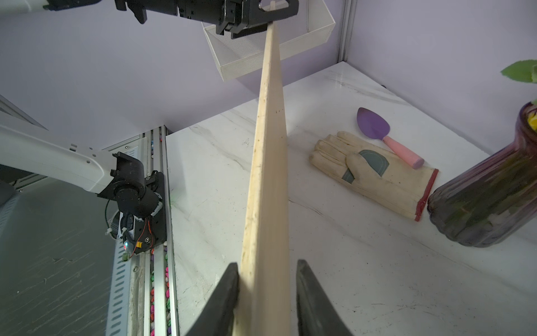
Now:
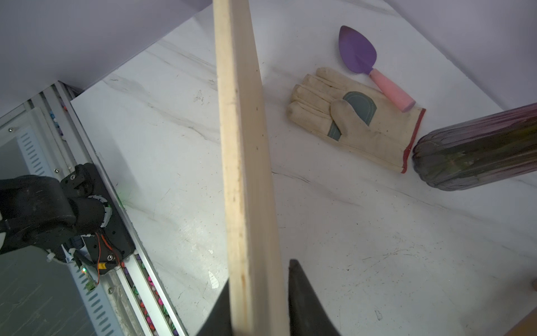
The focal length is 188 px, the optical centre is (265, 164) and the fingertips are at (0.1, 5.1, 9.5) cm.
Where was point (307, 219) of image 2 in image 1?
[316, 247]
